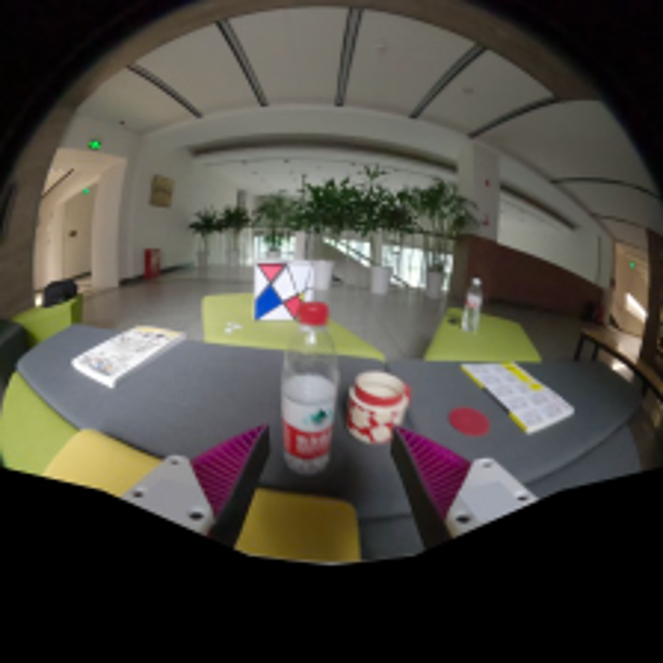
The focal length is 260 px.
**Tell me how far into the scene the bottle near [309, 380] sits, measured from the camera. Tell me briefly.**
268 mm, roughly.

**What gripper opening do I need for the bottle near [309, 380]? Tell me briefly.**
The bottle near [309, 380]: about 59 mm.

**Say the depth of the red mug near [377, 401]. Tell me briefly.**
Roughly 357 mm from the viewpoint.

**The red mug near [377, 401] and the bottle near [309, 380]: distance? Tell me briefly.**
Just about 134 mm.

